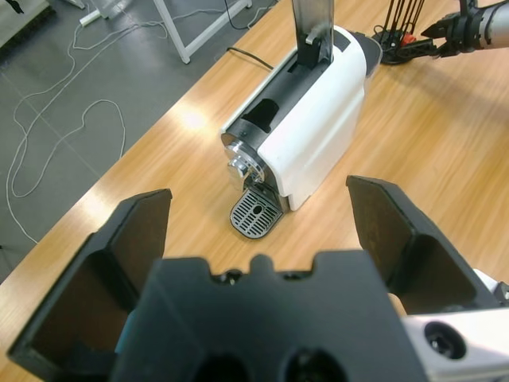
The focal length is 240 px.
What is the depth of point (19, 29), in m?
2.247
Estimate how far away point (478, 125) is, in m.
0.441
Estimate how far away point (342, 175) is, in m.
0.456
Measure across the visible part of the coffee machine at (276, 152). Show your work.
Actual span ≈ 32.7 cm
Opposite edges: (236, 228), (344, 29)
Span in the image = √((344 - 236)² + (228 - 29)²) = 226 px
